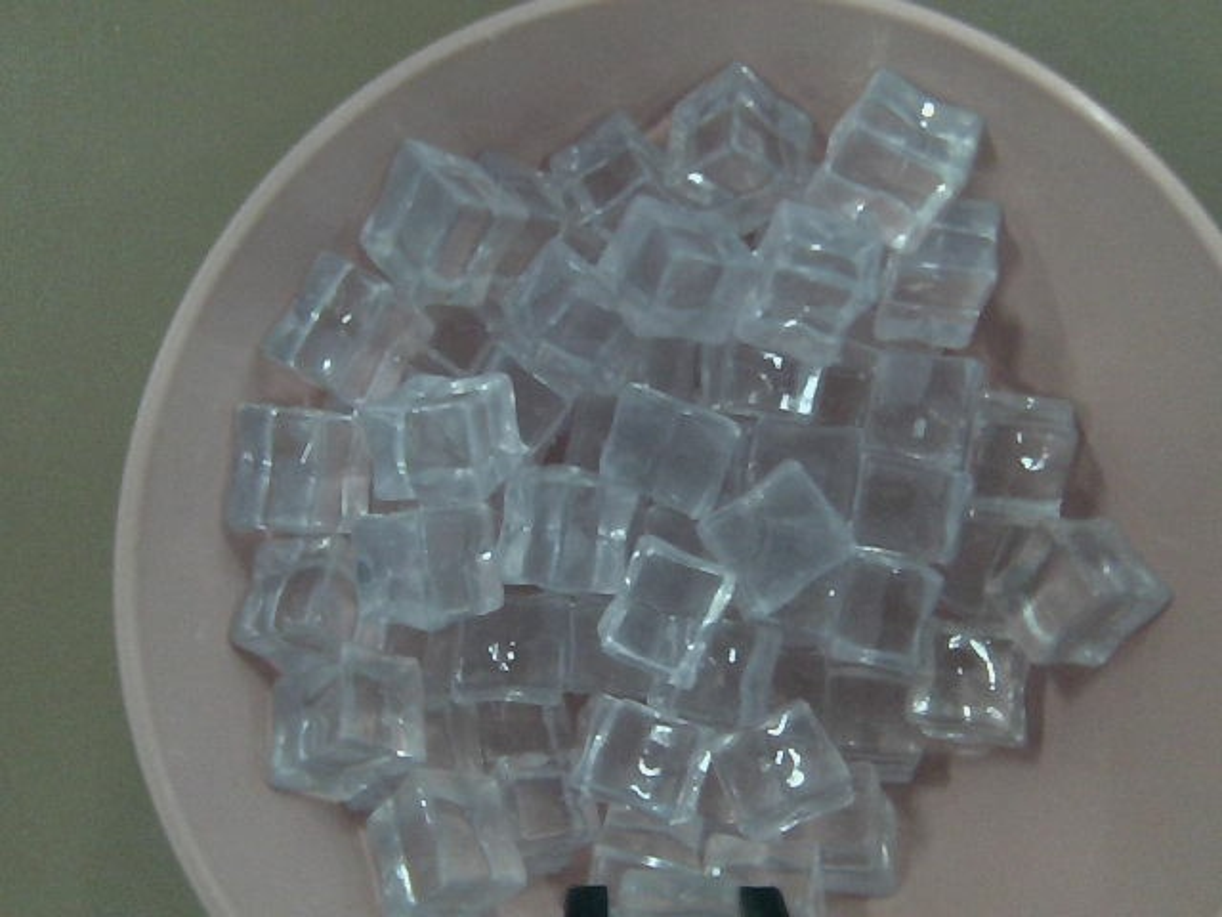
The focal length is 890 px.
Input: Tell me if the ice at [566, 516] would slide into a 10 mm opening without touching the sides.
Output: No
